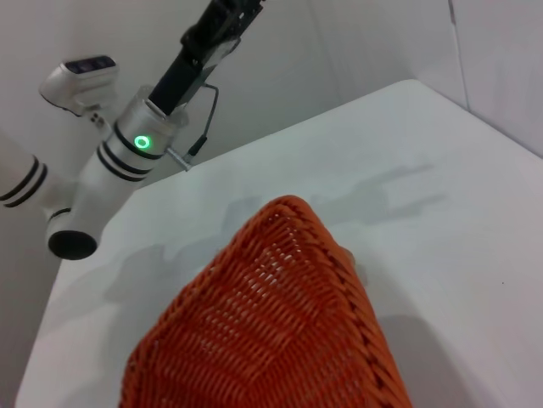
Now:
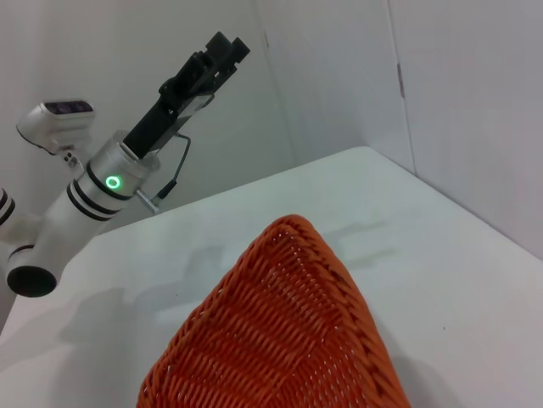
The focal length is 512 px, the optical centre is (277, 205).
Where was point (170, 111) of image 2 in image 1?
[195, 62]
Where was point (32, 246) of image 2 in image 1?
[69, 209]
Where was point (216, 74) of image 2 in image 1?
[241, 15]
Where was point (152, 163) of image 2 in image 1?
[180, 119]
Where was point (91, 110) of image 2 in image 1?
[113, 64]
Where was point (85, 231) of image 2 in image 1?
[119, 192]
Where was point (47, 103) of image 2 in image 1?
[67, 62]
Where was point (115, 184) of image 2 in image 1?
[144, 143]
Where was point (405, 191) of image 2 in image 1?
[457, 129]
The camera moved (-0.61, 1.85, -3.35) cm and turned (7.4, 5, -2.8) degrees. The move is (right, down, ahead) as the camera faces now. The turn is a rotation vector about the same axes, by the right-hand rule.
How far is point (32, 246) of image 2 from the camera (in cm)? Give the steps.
Match in image 1: (69, 209)
Lens distortion: small
With the camera's turn undone = (69, 209) rotated by (-7.4, -5, 2.8) degrees = (11, 265)
Disparity in x = 11 - 32 = -21 px
Pixels from centre = 11 - 277 = -266 px
Depth = (focal length * move right - pixels from centre * move ahead) / disparity = (512 * (-0.61) - (-266) * (-3.35)) / (-21) = (-312.32 - 891.1) / (-21) = -1203.42 / (-21) = 57.3 cm
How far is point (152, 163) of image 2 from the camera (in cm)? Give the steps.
Match in image 1: (180, 119)
Lens distortion: small
With the camera's turn undone = (180, 119) rotated by (-7.4, -5, 2.8) degrees = (137, 179)
Disparity in y = 179 - 163 = 16 px
Pixels from centre = 179 - 205 = -26 px
Depth = (focal length * move down - pixels from centre * move ahead) / disparity = (512 * 1.85 - (-26) * (-3.35)) / 16 = (947.2 - 87.1) / 16 = 860.1 / 16 = 53.8 cm
